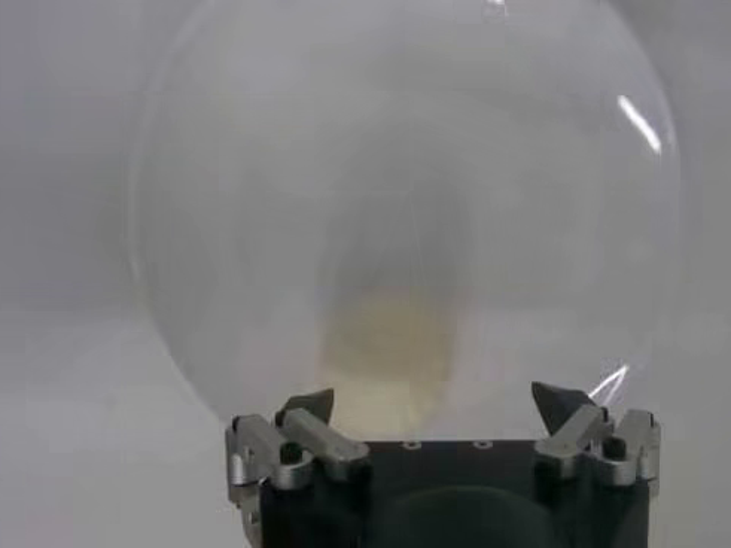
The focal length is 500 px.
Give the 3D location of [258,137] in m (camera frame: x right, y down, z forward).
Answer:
(-0.057, -0.073, 0.274)

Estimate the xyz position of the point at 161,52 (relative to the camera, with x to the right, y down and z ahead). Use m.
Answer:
(-0.106, -0.115, 0.270)

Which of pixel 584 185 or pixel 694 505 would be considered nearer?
pixel 584 185

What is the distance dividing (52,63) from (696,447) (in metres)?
0.472

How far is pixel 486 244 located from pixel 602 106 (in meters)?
0.111

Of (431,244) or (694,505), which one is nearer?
(431,244)

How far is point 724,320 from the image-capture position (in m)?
0.332

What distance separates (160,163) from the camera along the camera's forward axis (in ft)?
0.865

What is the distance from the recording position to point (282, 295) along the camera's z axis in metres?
0.288

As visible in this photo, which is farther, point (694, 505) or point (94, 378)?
point (694, 505)

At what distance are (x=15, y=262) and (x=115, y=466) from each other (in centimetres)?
12.2

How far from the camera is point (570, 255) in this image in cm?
30.6

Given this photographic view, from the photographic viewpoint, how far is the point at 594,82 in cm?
28.6

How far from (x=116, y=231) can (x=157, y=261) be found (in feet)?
0.088

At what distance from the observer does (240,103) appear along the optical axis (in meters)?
0.266

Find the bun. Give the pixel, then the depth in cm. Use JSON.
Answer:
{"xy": [390, 356], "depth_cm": 30.0}

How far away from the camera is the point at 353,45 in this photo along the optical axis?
0.888 feet

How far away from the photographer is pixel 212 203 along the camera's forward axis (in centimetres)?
27.5
